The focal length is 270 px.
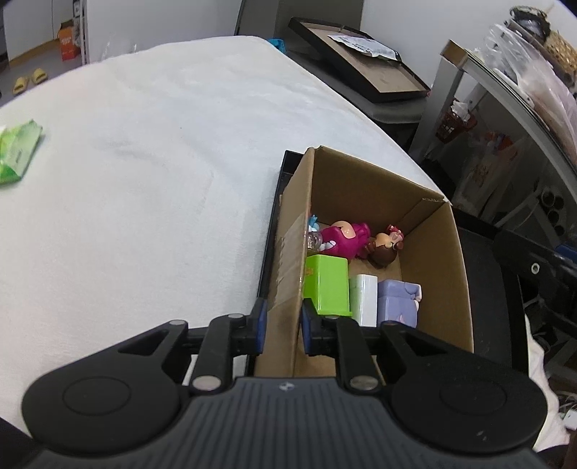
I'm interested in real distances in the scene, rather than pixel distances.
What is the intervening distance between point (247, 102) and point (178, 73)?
0.155 meters

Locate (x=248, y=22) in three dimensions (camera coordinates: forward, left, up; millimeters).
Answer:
(1132, 211, 1238)

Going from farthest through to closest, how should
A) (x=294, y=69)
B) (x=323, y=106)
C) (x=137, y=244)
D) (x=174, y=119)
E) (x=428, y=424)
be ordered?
(x=294, y=69) → (x=323, y=106) → (x=174, y=119) → (x=137, y=244) → (x=428, y=424)

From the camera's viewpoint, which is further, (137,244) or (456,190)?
(456,190)

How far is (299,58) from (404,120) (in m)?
0.320

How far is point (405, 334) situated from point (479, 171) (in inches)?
27.56

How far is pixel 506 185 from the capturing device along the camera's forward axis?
1.691ft

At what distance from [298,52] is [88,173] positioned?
2.161 ft

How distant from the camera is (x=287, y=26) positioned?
1.923ft

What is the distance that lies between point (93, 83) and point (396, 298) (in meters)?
0.559

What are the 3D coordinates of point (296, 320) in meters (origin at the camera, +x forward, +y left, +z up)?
(0.133, -0.006, -0.041)

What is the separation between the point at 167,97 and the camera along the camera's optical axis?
13.28 inches

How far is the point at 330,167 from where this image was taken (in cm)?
21.9

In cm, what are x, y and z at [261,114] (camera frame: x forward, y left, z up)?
(36.2, 3.6, 18.6)

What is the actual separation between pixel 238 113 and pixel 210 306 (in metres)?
0.276

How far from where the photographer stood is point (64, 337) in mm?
160

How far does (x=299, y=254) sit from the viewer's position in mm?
154

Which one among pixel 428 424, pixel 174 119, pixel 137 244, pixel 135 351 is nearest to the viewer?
pixel 428 424

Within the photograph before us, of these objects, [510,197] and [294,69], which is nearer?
[294,69]

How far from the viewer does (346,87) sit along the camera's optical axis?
54.0 centimetres

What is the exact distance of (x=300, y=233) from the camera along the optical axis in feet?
0.538

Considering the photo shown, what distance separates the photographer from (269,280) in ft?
0.697

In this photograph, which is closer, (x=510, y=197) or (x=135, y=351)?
(x=135, y=351)
